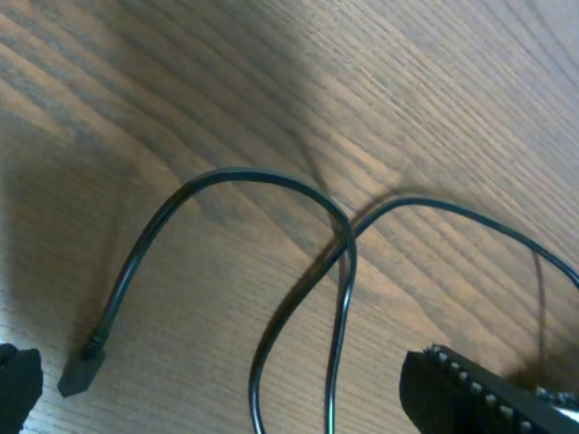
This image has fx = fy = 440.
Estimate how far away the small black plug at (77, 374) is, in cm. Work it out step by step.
True size ≈ 2.3 cm
Edge pixels: (66, 396), (95, 342)
Size in the image = √((95 - 66)² + (396 - 342)²) = 61 px
Depth = focal length × true size / size in the image = 440 × 2.3 / 61 = 16.6 cm
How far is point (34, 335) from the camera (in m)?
0.165
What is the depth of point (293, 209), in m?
0.209
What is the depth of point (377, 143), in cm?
22.9
